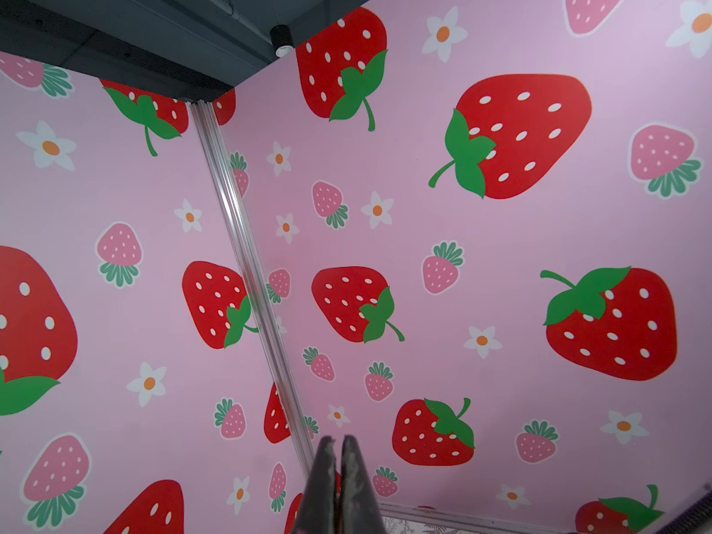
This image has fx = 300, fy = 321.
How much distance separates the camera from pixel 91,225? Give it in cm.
About 42.5 cm.
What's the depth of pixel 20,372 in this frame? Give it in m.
About 0.331 m.
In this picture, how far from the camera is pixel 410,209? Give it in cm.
About 54.8 cm.
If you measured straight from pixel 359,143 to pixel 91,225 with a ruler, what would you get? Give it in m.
About 0.444 m.
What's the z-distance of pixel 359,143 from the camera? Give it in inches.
About 21.6 in.
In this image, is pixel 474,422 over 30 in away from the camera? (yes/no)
No.
